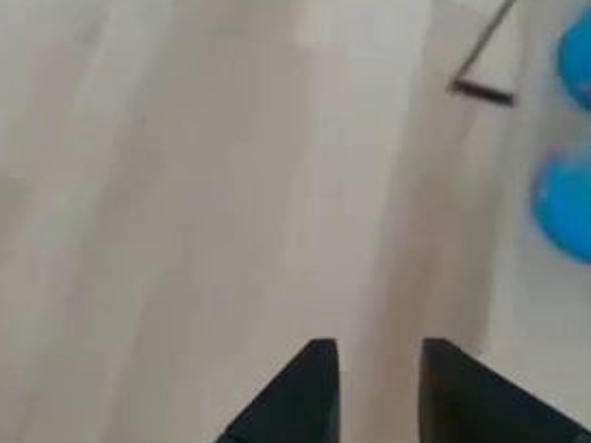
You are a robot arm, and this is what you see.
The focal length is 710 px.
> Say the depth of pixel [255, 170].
0.509 m.
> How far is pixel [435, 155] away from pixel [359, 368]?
0.172 m.
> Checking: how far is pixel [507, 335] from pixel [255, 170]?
0.233 m.
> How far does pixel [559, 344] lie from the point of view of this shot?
0.341 m.
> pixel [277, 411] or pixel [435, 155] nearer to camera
Pixel [277, 411].
